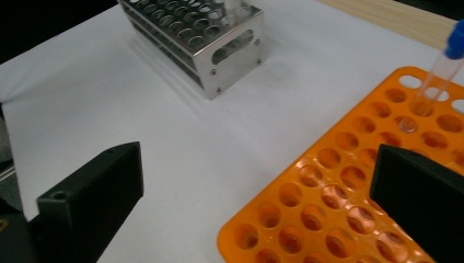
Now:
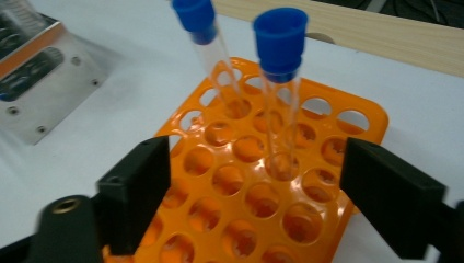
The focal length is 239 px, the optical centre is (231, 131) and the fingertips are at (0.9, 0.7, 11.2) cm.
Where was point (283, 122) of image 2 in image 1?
out of view
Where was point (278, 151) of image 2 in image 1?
out of view
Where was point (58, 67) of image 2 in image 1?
[246, 45]
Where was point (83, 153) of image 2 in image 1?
[253, 115]
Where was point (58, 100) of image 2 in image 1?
[236, 70]
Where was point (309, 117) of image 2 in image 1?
out of view
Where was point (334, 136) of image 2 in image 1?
out of view
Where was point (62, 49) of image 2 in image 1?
[254, 32]
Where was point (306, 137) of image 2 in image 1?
out of view
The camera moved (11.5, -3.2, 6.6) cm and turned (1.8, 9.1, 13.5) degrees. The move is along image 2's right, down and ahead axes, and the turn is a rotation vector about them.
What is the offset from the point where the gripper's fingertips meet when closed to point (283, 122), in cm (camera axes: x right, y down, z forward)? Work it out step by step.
Match in image 1: out of view, so can't triangulate
Estimated depth ≈ 10.8 cm
Right of the camera = (x − centre x) × depth / focal length = (283 − 231) × 10.8 / 239 = 2.3 cm
Down from the camera = (y − centre y) × depth / focal length = (122 − 131) × 10.8 / 239 = -0.4 cm
From the fingertips = (right, down, depth) − fingertips = (2.3, -0.4, 10.8) − (0.9, 0.7, 11.2) = (1.4, -1.1, -0.4) cm
If I closed now, would that point be between the fingertips? maybe
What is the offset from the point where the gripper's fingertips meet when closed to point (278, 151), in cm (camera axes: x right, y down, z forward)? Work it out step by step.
Match in image 1: out of view, so can't triangulate
Estimated depth ≈ 13.3 cm
Right of the camera = (x − centre x) × depth / focal length = (278 − 231) × 13.3 / 239 = 2.6 cm
Down from the camera = (y − centre y) × depth / focal length = (151 − 131) × 13.3 / 239 = 1.1 cm
From the fingertips = (right, down, depth) − fingertips = (2.6, 1.1, 13.3) − (0.9, 0.7, 11.2) = (1.7, 0.4, 2.1) cm
If I closed now, would that point be between the fingertips? no
